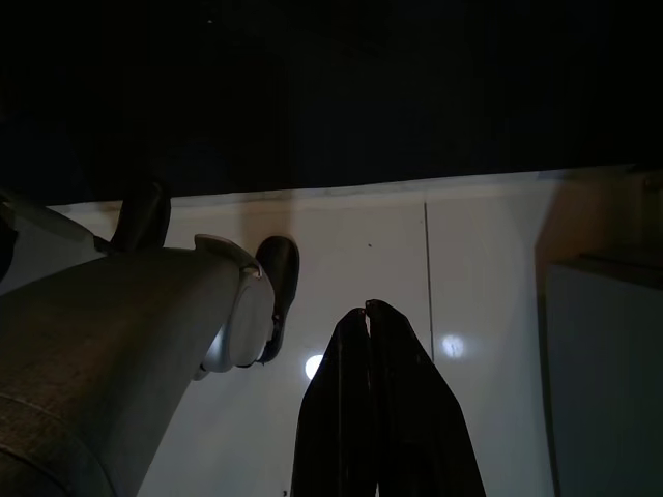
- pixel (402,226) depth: 0.62 meters
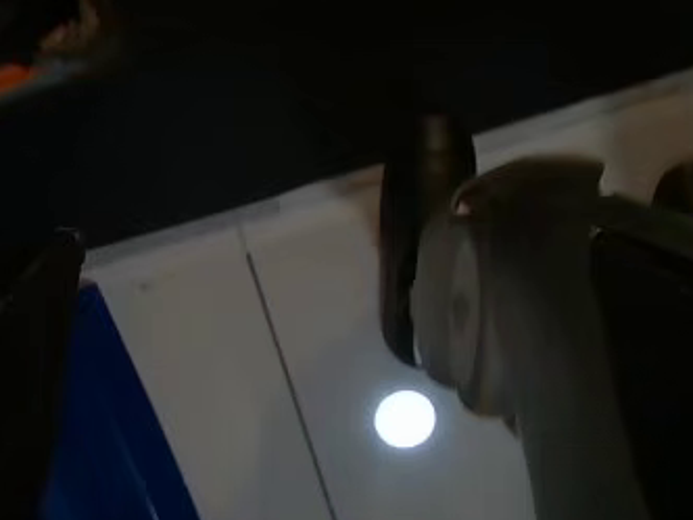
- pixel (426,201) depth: 0.64 meters
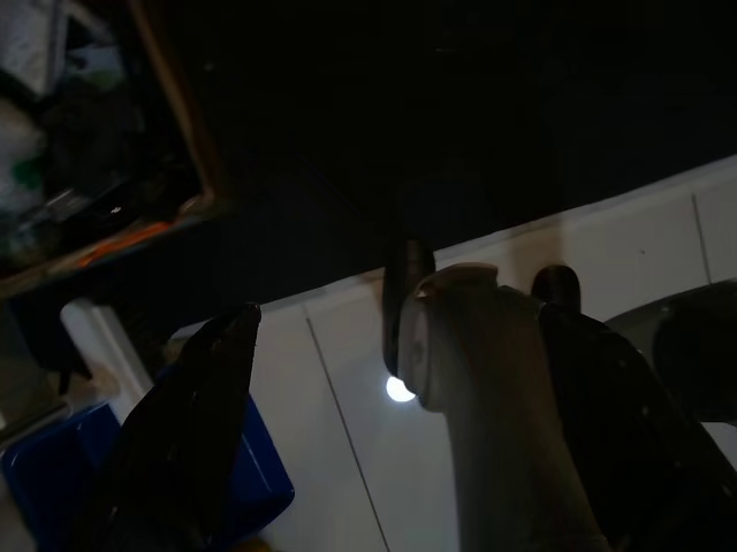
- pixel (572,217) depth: 0.65 meters
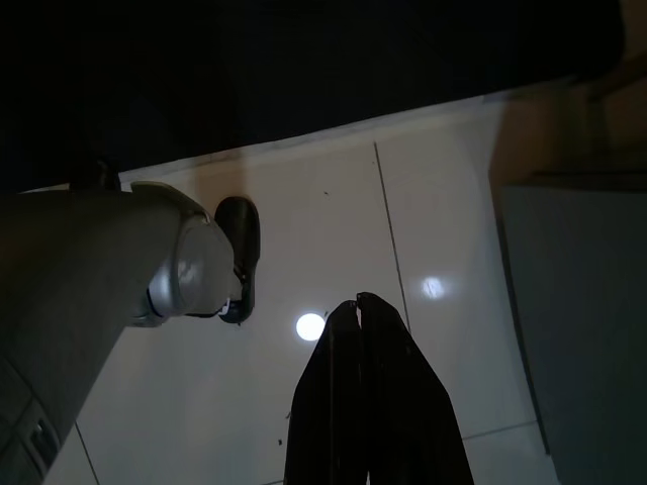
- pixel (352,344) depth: 0.08 meters
